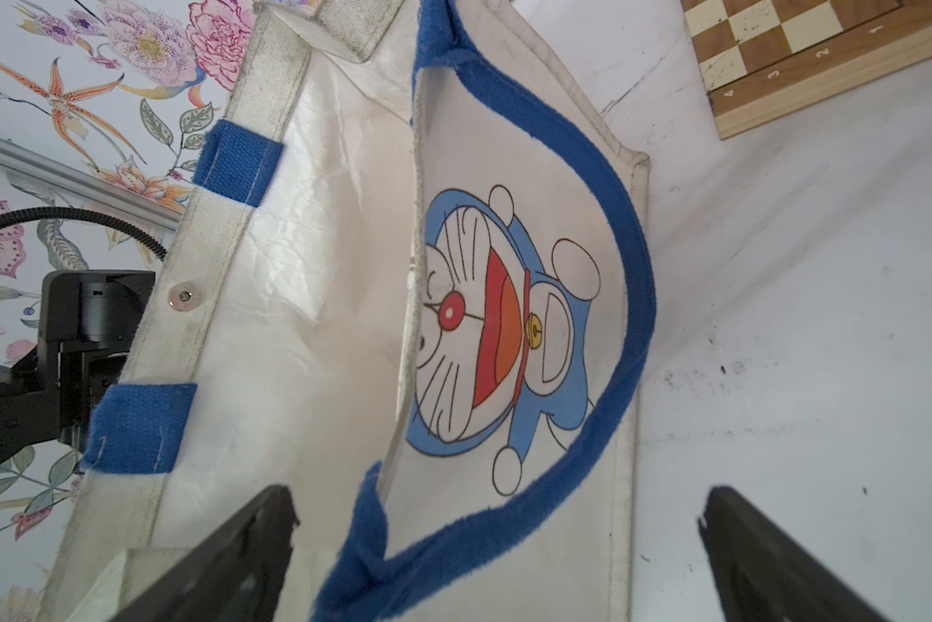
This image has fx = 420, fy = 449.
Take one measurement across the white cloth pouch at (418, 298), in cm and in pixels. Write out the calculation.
True size ≈ 27.0 cm
Edges: (158, 276), (653, 318)
Size in the image = √((653 - 158)² + (318 - 276)²) = 497 px
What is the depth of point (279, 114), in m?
0.244
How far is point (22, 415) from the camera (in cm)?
28.8
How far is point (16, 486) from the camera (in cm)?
61.6
